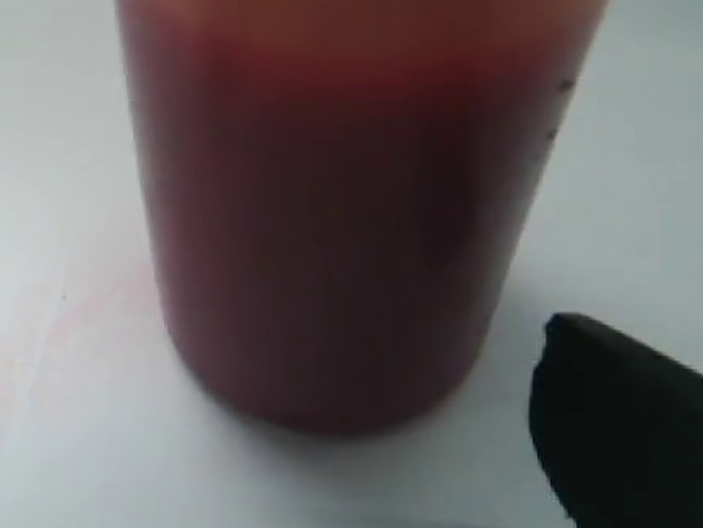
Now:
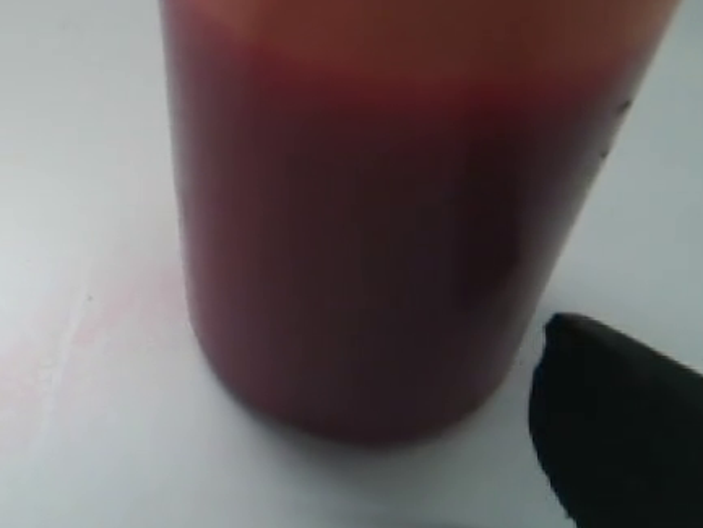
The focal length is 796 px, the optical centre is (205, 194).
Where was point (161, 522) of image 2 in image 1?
[135, 519]
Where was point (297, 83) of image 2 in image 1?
[251, 71]
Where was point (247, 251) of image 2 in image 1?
[213, 243]
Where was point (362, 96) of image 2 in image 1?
[315, 83]
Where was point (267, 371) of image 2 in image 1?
[239, 365]
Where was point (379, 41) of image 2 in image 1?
[327, 26]
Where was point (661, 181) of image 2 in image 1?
[640, 172]
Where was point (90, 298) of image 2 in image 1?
[66, 295]
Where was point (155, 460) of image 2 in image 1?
[129, 457]
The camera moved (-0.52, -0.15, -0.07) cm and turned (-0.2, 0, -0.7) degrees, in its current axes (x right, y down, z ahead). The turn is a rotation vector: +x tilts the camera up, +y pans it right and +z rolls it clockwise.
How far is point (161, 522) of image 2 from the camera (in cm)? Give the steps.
Same point in image 1: (135, 519)
Lens distortion: small
Without the rotation = (135, 519) rotated by (0.2, 0, 0.7) degrees = (131, 515)
Disparity in x = 131 - 161 = -30 px
Pixels from centre = 131 - 205 = -74 px
Depth = (focal length * move right - pixels from centre * move ahead) / disparity = (796 * (-0.52) - (-74) * (-0.07)) / (-30) = (-413.92 - 5.18) / (-30) = -419.1 / (-30) = 14.0 cm
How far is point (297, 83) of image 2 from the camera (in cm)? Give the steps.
Same point in image 1: (251, 71)
Lens distortion: small
Without the rotation = (251, 71) rotated by (0.2, 0, 0.7) degrees = (253, 69)
Disparity in x = 253 - 297 = -44 px
Pixels from centre = 253 - 205 = 48 px
Depth = (focal length * move right - pixels from centre * move ahead) / disparity = (796 * (-0.52) - 48 * (-0.07)) / (-44) = (-413.92 - (-3.36)) / (-44) = -410.56 / (-44) = 9.3 cm
